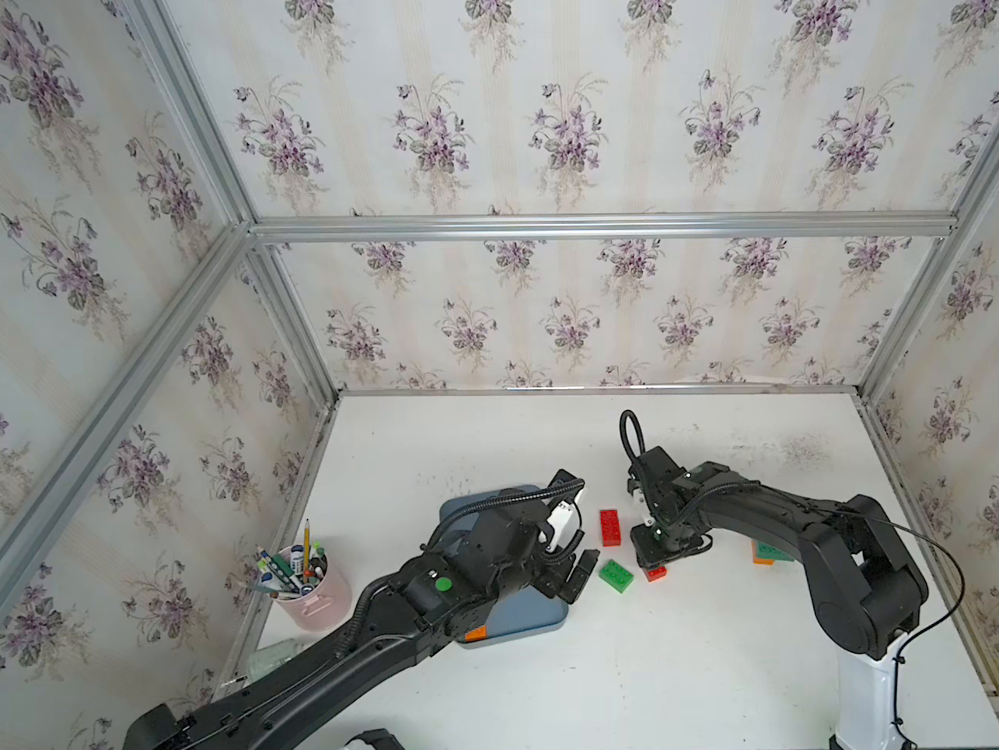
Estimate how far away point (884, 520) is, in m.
0.551
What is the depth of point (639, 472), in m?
0.805
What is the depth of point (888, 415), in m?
1.230
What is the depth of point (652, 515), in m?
0.757
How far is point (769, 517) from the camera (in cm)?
60.4
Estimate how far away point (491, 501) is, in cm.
56.2
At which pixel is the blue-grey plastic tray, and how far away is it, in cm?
(522, 610), 91.1 cm
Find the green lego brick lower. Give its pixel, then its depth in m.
(613, 573), 0.944 m
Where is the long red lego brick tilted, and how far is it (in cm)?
(610, 524), 100.7 cm
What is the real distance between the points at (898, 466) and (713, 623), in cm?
57.4
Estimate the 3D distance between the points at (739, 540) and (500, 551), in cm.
56.7
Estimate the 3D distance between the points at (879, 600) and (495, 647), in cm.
56.8
